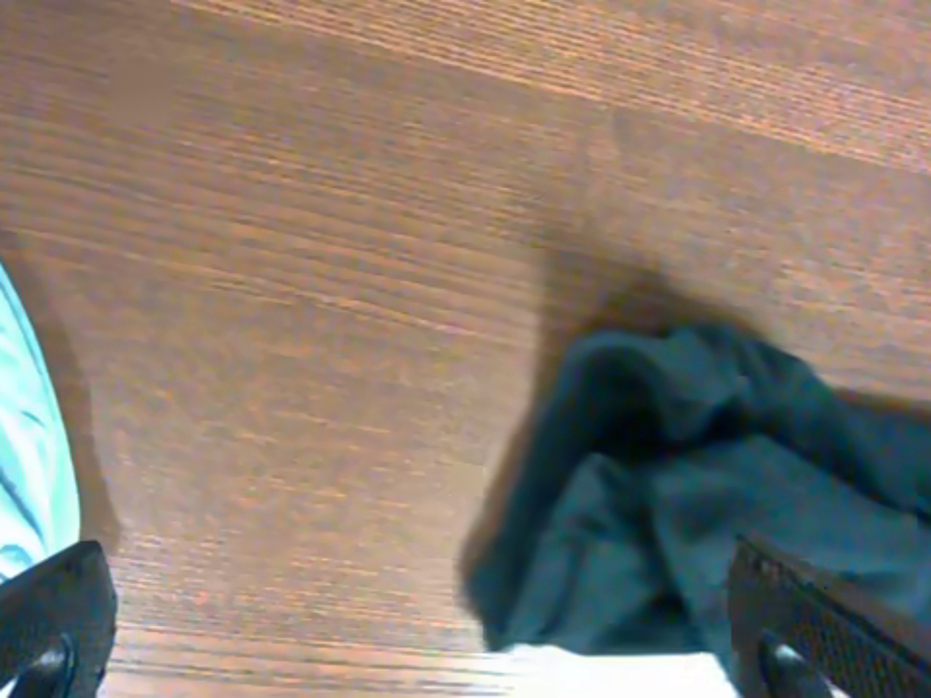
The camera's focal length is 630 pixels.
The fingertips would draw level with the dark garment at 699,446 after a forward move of 14.6 centimetres.
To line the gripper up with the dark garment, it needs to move 11.5 centimetres right.
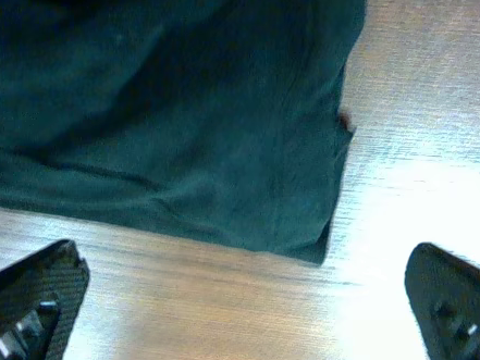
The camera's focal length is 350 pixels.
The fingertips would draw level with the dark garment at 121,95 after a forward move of 7.7 centimetres.
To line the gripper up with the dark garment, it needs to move 5.3 centimetres left.
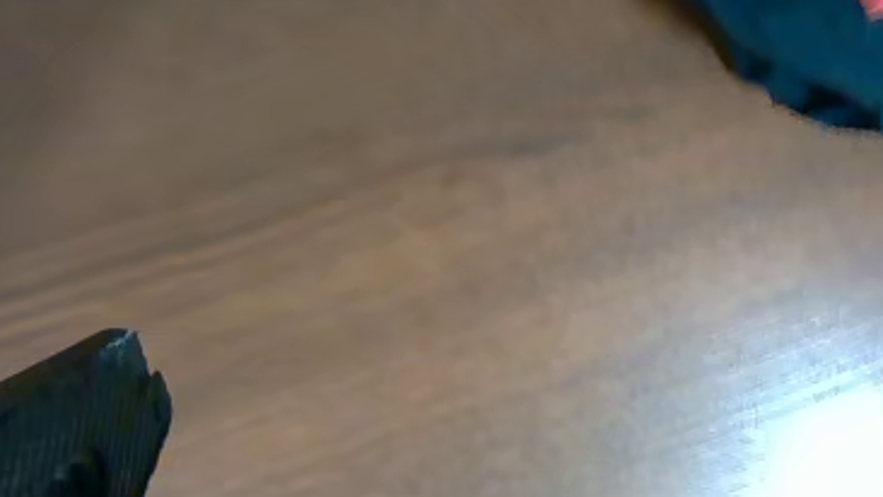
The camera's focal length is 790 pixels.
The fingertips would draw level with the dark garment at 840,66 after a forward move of 24.1 centimetres.
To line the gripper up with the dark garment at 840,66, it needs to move 12.9 centimetres right.
